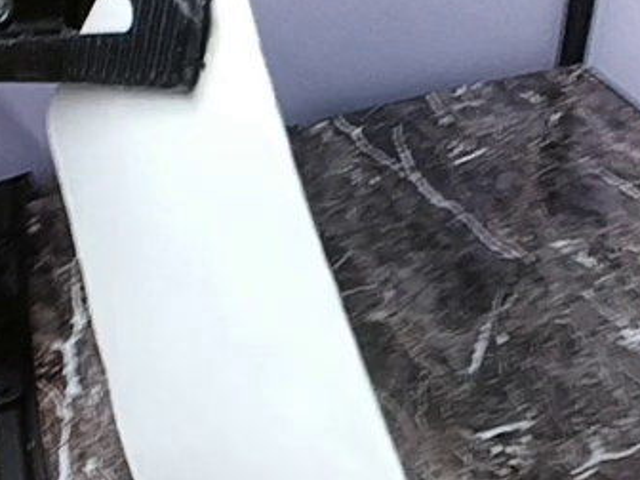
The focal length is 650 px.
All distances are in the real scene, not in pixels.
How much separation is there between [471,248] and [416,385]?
0.155 meters

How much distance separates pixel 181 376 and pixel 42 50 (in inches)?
2.78

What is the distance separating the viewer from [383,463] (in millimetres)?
82

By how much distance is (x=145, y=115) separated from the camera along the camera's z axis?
11.5cm

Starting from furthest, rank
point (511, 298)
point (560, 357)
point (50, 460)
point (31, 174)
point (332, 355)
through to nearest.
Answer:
point (31, 174) > point (511, 298) > point (560, 357) > point (50, 460) > point (332, 355)

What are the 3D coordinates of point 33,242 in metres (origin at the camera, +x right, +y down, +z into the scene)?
(-0.285, 0.001, 0.608)

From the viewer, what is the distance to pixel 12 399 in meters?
0.465

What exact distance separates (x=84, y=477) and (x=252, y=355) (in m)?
0.390

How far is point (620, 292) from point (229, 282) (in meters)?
0.493

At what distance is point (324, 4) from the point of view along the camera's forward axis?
2.244ft

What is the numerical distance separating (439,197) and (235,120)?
0.536 metres

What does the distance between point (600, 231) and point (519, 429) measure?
23.4 centimetres

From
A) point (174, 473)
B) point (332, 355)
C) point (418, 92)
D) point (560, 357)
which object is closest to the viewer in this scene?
point (332, 355)

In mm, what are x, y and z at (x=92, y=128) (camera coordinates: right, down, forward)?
(-49, -24, 134)

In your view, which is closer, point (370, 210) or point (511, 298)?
point (511, 298)

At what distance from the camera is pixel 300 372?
0.092 meters

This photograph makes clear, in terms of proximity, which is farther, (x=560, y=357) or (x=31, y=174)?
(x=31, y=174)

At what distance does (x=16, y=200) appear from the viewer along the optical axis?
0.658 meters

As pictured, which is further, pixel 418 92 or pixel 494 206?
pixel 418 92

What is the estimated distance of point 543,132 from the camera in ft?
2.266

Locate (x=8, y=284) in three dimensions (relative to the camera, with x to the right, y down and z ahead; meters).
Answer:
(-0.290, 0.038, 0.560)

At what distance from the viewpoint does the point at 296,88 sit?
0.737m

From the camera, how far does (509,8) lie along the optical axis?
773 mm
